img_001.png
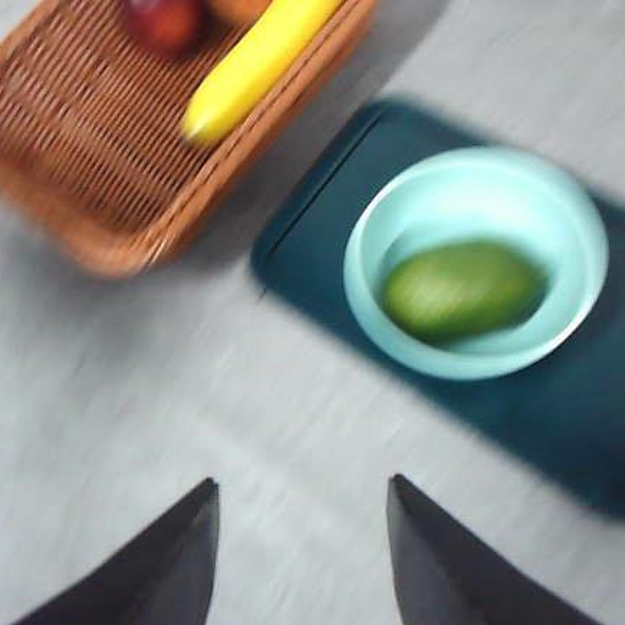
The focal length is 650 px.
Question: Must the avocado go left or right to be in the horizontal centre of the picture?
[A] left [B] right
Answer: [A] left

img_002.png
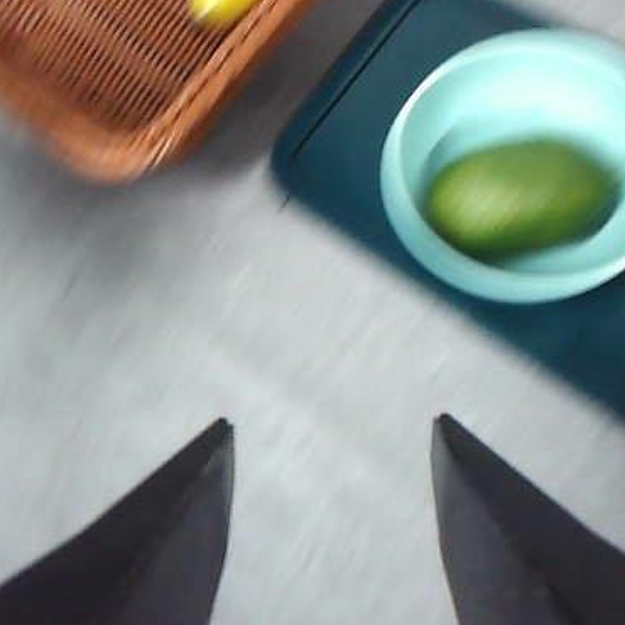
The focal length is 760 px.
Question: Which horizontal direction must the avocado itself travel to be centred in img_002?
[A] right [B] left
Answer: [B] left

